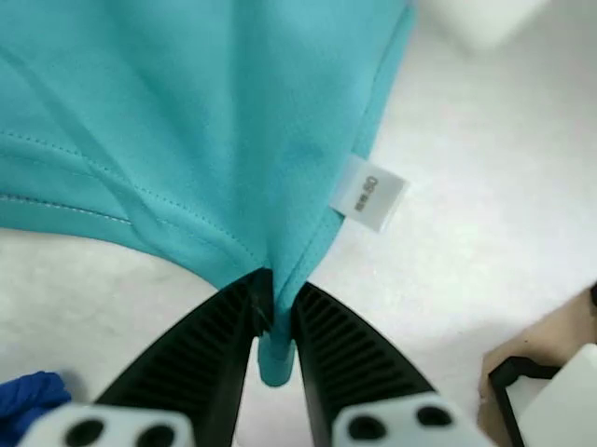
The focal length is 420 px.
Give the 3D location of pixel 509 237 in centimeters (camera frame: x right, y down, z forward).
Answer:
(7.6, 0.5, 15.2)

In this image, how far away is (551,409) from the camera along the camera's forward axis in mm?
147

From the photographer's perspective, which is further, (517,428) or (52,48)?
(517,428)

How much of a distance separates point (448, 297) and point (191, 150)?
11.0 centimetres

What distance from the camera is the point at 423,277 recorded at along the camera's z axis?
0.524 ft

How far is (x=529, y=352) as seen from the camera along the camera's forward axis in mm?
178

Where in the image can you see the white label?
(368, 193)

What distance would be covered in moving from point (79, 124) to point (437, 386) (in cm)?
17.2

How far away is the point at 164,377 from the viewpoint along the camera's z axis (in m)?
0.09

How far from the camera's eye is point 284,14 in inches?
4.51

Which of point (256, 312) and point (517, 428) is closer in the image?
point (256, 312)

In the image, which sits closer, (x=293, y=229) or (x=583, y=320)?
(x=293, y=229)

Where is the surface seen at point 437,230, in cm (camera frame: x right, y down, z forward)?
(5.0, 0.2, 15.2)

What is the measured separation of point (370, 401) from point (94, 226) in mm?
116

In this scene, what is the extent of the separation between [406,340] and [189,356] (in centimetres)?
10.5

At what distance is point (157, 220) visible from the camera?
14.8 cm

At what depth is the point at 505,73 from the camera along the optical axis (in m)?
0.13

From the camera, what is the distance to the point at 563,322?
0.17 metres

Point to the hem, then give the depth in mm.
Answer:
[276, 365], 142 mm
